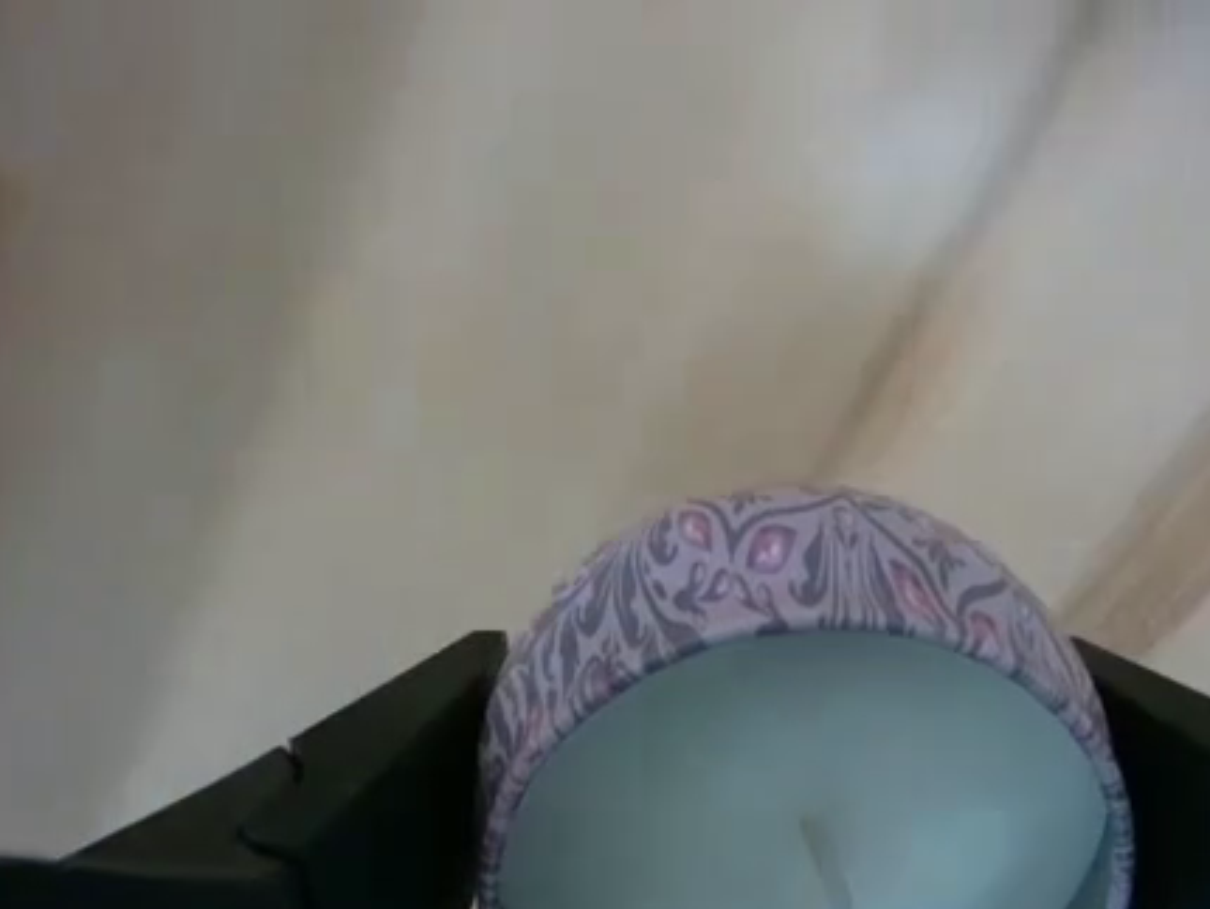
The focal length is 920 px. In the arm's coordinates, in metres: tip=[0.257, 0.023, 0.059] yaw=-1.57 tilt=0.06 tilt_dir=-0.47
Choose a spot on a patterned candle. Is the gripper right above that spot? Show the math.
Patterned candle: pixel (806, 761)
Spot straight below the gripper: (779, 672)
Error right in the picture ≈ -0.001 m
Error up in the picture ≈ 0.005 m, ignoring height (the point only appears below the landing spot because of the viewpoint)
Picture right, in the arm's axes = (cos(yaw), sin(yaw)) = (cos(-1.57), sin(-1.57)) = (0.001, -1.000)
Picture up, in the arm's axes = (-sin(yaw), cos(yaw)) = (1.000, 0.001)
Move = error right · picture right + error up · picture up = -0.001 · (0.001, -1.000) + 0.005 · (1.000, 0.001) = (0.005, 0.001) m
Target = tip + move = (0.257, 0.023) + (0.005, 0.001) = (0.262, 0.024) m
Distance to move = √(0.005² + 0.001²) = 0.005 m
Lined up (within 0.02 m)? 0.005 < 0.02, so yes
